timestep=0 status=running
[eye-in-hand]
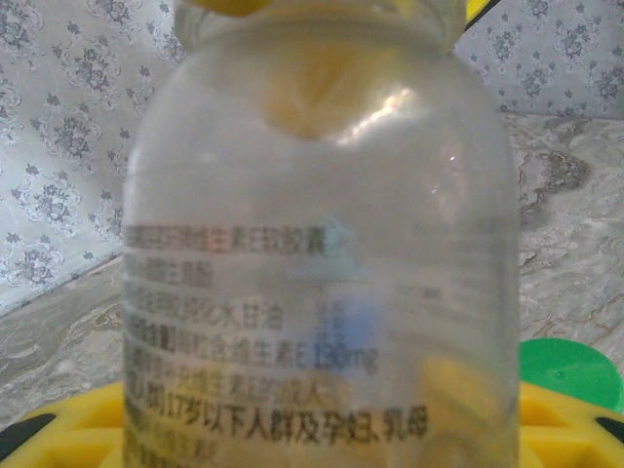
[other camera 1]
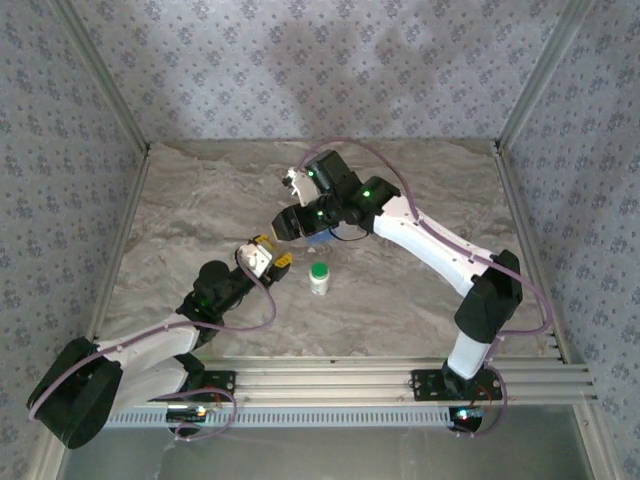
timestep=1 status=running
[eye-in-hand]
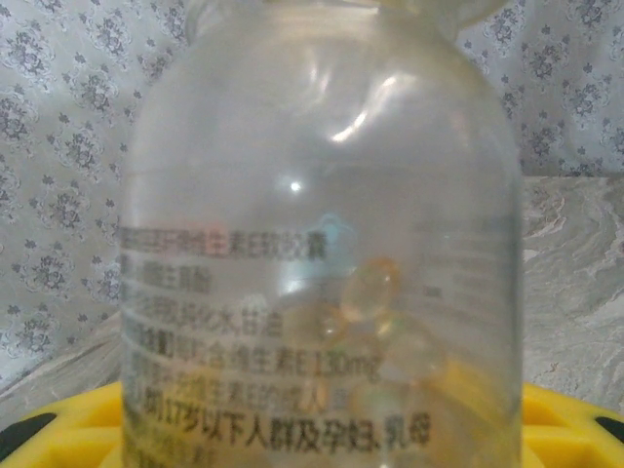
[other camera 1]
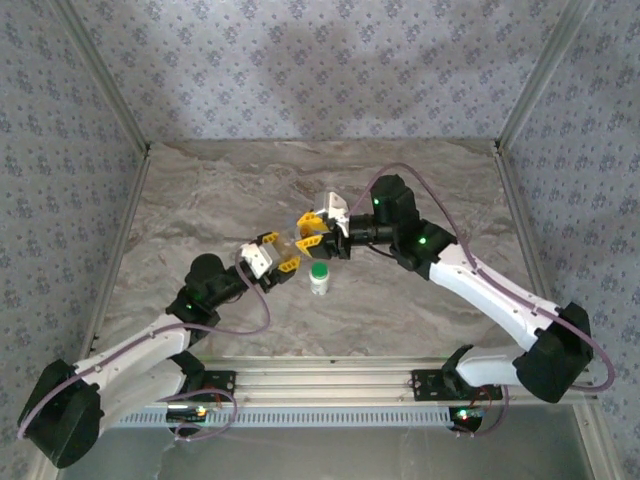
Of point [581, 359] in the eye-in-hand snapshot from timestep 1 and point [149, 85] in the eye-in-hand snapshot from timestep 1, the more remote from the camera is point [149, 85] in the eye-in-hand snapshot from timestep 1.
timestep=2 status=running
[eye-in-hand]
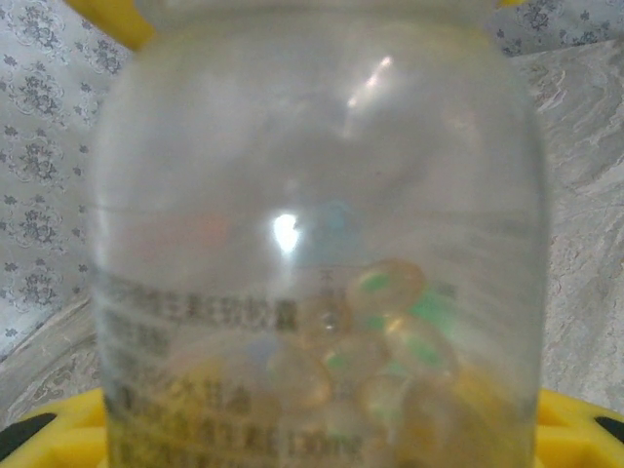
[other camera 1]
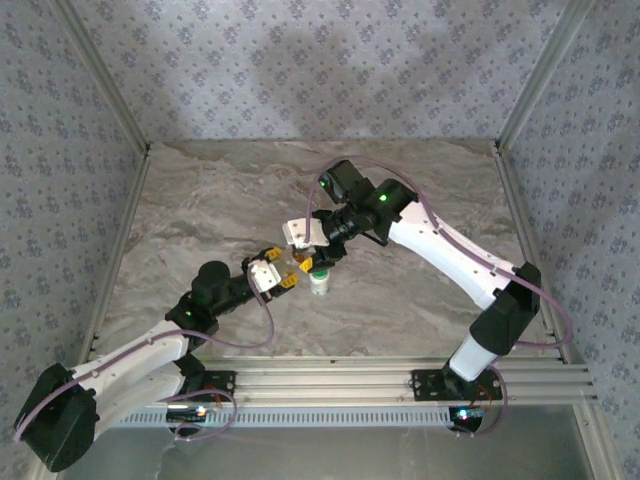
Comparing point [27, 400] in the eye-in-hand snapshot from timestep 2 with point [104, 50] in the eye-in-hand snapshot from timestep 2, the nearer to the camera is point [27, 400] in the eye-in-hand snapshot from timestep 2.
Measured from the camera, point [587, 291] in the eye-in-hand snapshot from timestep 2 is 0.263 m away.
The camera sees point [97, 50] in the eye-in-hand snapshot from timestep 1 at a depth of 0.541 m.
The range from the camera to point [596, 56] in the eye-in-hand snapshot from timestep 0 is 0.595 m.
